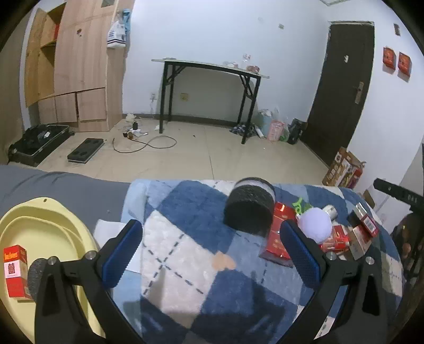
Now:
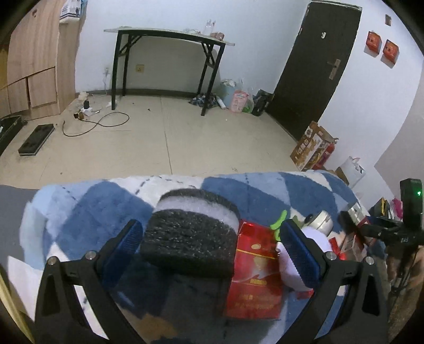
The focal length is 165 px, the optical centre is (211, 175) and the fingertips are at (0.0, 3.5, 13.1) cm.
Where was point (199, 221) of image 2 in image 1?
[258, 189]
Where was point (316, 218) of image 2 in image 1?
[324, 207]
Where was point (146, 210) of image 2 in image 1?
[221, 195]
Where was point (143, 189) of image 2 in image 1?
[217, 185]
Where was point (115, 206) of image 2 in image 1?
[202, 192]
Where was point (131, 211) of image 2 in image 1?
[211, 195]
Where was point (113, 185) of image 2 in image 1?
[196, 182]
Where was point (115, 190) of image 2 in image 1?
[199, 184]
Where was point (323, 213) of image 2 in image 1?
[330, 205]
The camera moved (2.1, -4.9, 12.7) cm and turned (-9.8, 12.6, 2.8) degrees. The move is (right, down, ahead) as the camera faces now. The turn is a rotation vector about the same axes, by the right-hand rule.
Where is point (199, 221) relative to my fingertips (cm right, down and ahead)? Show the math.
Same point in image 1: (258, 189)
Lens distortion: small
Without the rotation = (258, 189) rotated by (9.8, -12.6, -2.8) degrees = (220, 159)
Disparity in y = 159 - 221 = -62 px
Pixels from centre = 159 - 175 = -16 px
Depth = (focal length * move down - pixels from centre * move ahead) / disparity = (165 * (-4.9) - (-16) * 12.7) / (-62) = (-808.5 - (-203.2)) / (-62) = -605.3 / (-62) = 9.8 cm
Right of the camera = (x - centre x) * depth / focal length = (199 - 211) * 9.8 / 165 = -0.7 cm
Down from the camera = (y - centre y) * depth / focal length = (221 - 175) * 9.8 / 165 = 2.7 cm
From the fingertips = (right, down, depth) - fingertips = (-0.7, 2.7, 9.8) - (0.0, 3.5, 13.1) = (-0.7, -0.8, -3.3) cm
If I closed now, would that point be between the fingertips? maybe
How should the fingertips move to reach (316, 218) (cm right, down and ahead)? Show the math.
Same point in image 1: (324, 207)
Lens distortion: significant, but it mostly cancels in the depth
Without the rotation = (324, 207) rotated by (9.8, -12.6, -2.8) degrees = (276, 172)
Disparity in y = 172 - 218 = -46 px
Pixels from centre = 172 - 175 = -3 px
Depth = (focal length * move down - pixels from centre * move ahead) / disparity = (165 * (-4.9) - (-3) * 12.7) / (-46) = (-808.5 - (-38.1)) / (-46) = -770.4 / (-46) = 16.7 cm
Right of the camera: about 12.8 cm
Down from the camera: about 5.3 cm
From the fingertips = (right, down, depth) - fingertips = (12.8, 5.3, 16.7) - (0.0, 3.5, 13.1) = (12.8, 1.8, 3.6) cm
If I closed now, would that point be between the fingertips? no
